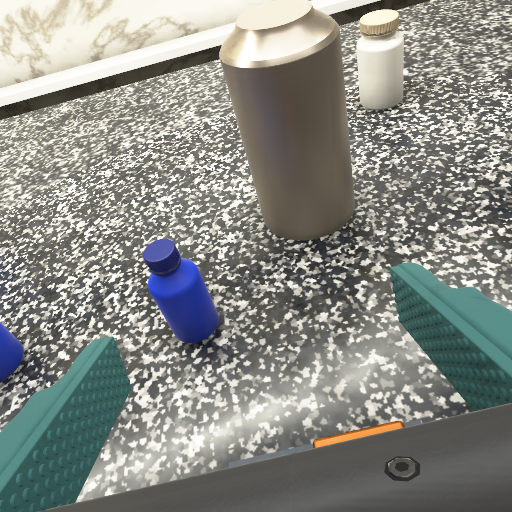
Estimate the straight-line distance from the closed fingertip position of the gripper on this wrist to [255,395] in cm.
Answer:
16.3

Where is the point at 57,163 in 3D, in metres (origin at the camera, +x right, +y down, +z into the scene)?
(-0.278, -0.130, 0.647)

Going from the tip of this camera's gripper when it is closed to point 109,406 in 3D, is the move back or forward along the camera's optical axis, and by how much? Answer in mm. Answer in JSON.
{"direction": "back", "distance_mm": 20}

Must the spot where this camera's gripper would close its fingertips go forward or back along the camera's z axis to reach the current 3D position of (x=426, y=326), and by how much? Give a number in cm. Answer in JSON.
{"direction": "back", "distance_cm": 3.9}

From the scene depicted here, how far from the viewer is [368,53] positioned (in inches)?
20.27

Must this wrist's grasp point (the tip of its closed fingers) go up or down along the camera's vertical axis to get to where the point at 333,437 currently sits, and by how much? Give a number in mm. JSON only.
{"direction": "down", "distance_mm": 71}

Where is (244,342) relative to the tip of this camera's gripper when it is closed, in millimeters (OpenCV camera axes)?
(-9, 39, 181)

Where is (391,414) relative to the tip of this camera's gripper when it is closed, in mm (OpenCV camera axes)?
(88, 74, 116)

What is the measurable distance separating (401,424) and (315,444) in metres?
0.048

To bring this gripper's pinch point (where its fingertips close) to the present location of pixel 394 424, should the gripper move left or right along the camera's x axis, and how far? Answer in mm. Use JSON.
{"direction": "right", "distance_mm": 76}

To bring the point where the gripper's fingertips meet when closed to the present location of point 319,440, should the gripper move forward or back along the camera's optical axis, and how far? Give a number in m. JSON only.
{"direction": "forward", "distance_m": 0.073}

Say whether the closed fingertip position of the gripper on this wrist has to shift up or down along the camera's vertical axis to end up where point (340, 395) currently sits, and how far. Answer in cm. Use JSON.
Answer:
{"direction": "down", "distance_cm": 6.6}

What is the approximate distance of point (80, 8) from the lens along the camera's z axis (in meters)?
0.816

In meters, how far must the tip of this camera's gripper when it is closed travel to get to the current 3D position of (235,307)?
0.210

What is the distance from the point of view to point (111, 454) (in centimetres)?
32.3

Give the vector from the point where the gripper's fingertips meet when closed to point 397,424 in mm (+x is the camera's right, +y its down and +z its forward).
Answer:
(77, 63, 69)

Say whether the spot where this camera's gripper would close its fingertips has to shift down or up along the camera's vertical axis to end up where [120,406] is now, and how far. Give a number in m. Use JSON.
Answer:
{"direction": "down", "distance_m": 0.027}

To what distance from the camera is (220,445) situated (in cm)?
31.0
